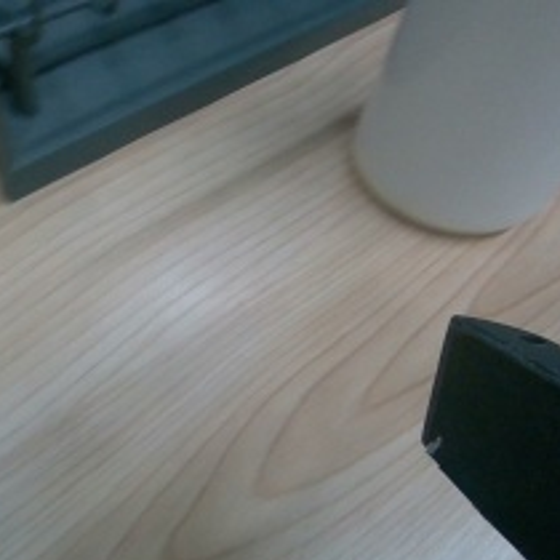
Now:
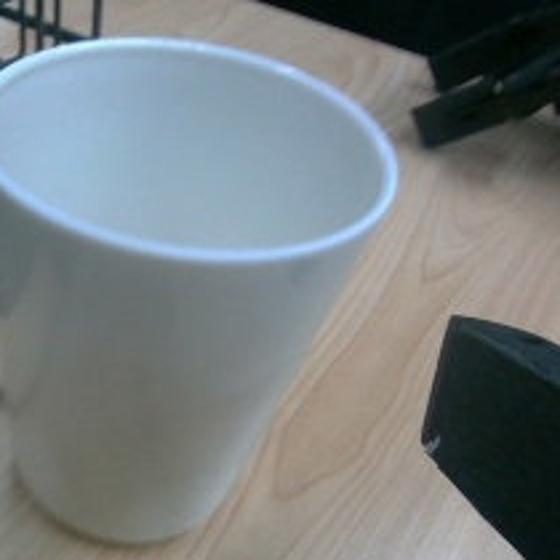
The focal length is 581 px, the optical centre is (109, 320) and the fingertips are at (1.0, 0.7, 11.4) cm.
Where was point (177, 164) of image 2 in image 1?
out of view
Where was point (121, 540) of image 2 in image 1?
[443, 228]
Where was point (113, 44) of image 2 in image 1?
out of view
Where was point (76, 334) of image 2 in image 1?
out of view
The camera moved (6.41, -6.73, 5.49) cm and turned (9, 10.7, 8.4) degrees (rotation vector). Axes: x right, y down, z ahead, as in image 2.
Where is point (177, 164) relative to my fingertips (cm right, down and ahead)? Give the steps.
Match in image 1: out of view, so can't triangulate
Estimated depth ≈ 14.0 cm
Right of the camera = (x − centre x) × depth ÷ focal length = (177 − 109) × 14.0 ÷ 581 = 1.6 cm
Down from the camera = (y − centre y) × depth ÷ focal length = (164 − 320) × 14.0 ÷ 581 = -3.8 cm
Offset = (right, down, depth) − fingertips = (1.6, -3.8, 14.0) − (1.0, 0.7, 11.4) = (0.6, -4.5, 2.6) cm
Would closing now pinch that exact spot? no
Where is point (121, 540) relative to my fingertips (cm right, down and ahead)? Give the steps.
Match in image 1: (443, 228)
Lens distortion: small
With the camera's turn undone = (443, 228) rotated by (-9, -10.7, -8.4) degrees = (299, 288)
Shift in y = 288 − 540 = -252 px
Pixels from centre = 288 − 320 = -32 px
Depth = (focal length × move down − pixels from centre × move ahead) ÷ shift = (581 × (-6.73) − (-32) × 5.49) ÷ (-252) = (-3910.13 − (-175.68)) ÷ (-252) = -3734.45 ÷ (-252) = 14.8 cm
Right of the camera = (x − centre x) × depth ÷ focal length = (121 − 109) × 14.8 ÷ 581 = 0.3 cm
Down from the camera = (y − centre y) × depth ÷ focal length = (540 − 320) × 14.8 ÷ 581 = 5.6 cm
Offset = (right, down, depth) − fingertips = (0.3, 5.6, 14.8) − (1.0, 0.7, 11.4) = (-0.7, 4.9, 3.4) cm
Would closing now pinch that exact spot? no
